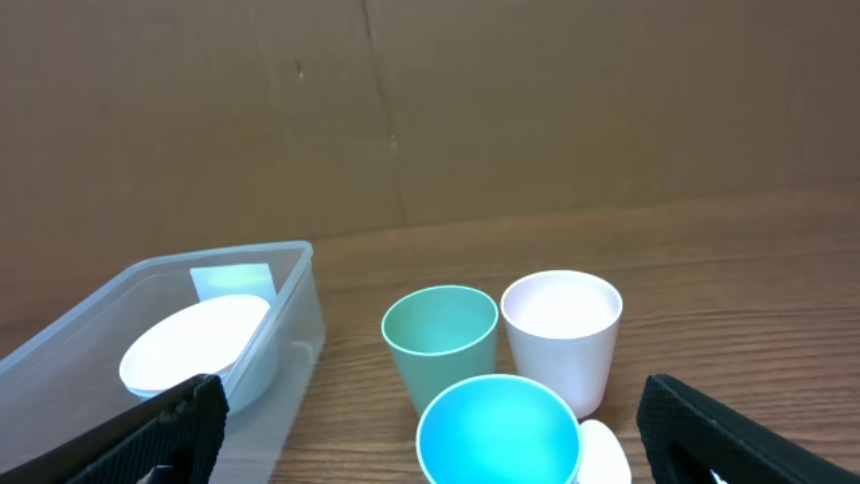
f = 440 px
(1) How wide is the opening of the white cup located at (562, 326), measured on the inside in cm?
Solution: 6.7
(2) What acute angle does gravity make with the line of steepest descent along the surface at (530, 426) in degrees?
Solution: 14
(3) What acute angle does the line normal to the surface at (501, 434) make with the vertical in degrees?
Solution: 77
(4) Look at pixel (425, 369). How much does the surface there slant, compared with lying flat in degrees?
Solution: 82
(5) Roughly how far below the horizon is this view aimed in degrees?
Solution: 26
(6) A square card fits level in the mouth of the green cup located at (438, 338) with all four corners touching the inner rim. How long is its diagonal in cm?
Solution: 7.1
